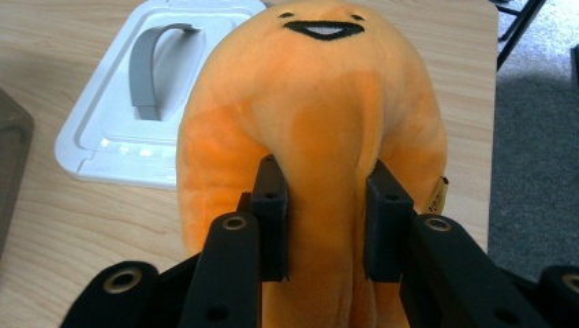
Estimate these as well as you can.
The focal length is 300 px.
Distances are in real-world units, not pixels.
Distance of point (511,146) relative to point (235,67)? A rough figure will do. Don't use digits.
Forty-two inches.
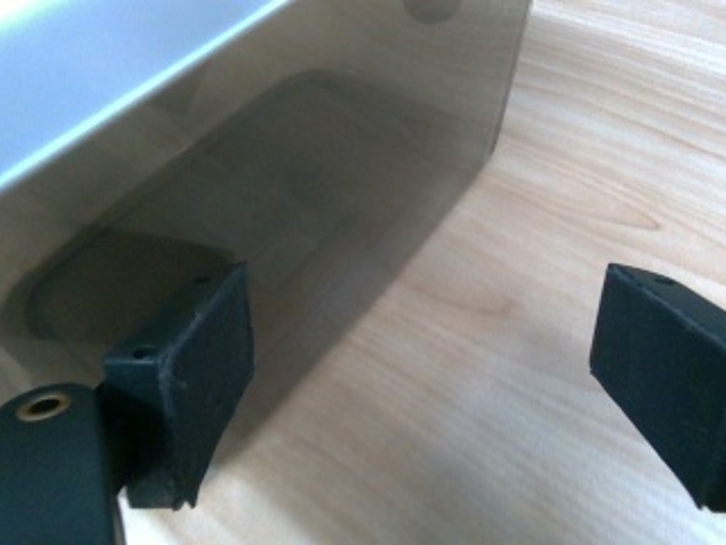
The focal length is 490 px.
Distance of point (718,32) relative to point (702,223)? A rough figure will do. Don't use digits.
Five inches.
